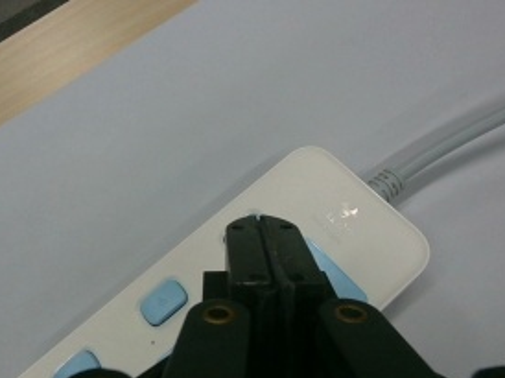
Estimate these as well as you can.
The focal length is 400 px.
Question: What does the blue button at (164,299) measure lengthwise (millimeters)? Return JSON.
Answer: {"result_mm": 18}

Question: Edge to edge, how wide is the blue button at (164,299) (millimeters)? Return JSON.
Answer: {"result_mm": 12}

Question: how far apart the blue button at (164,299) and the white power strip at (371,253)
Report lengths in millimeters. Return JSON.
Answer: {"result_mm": 82}

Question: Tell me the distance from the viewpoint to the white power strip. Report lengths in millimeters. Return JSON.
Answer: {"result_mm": 153}

